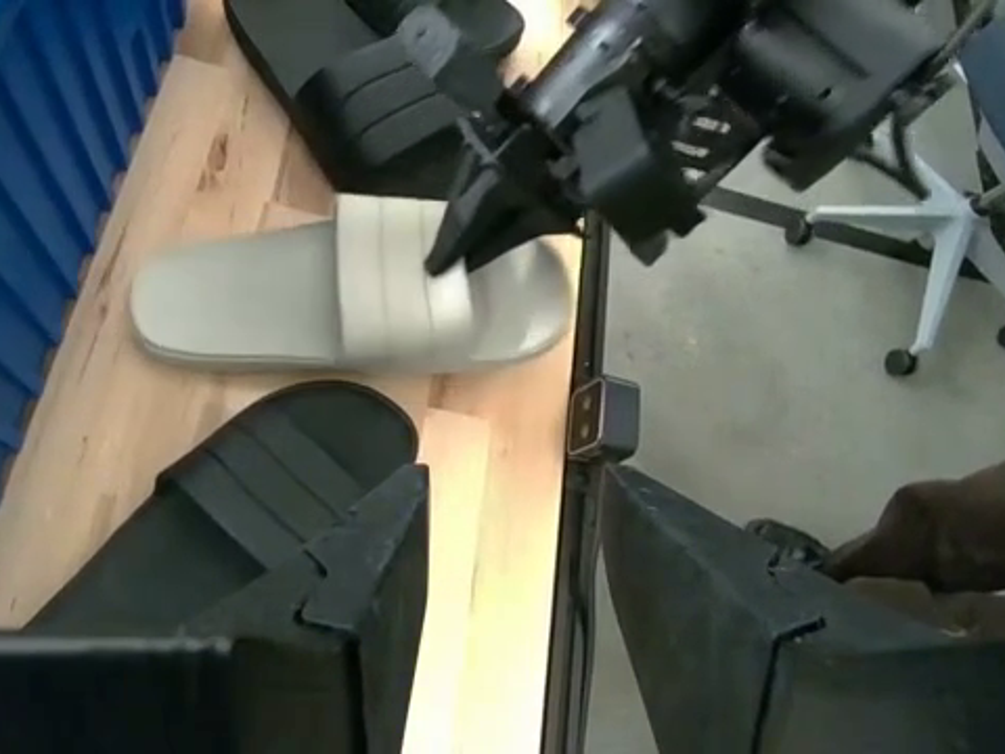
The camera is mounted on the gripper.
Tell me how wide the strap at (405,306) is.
Looks like 70 millimeters.
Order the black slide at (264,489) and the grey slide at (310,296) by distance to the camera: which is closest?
The black slide is closest.
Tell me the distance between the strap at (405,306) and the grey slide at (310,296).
72 millimeters
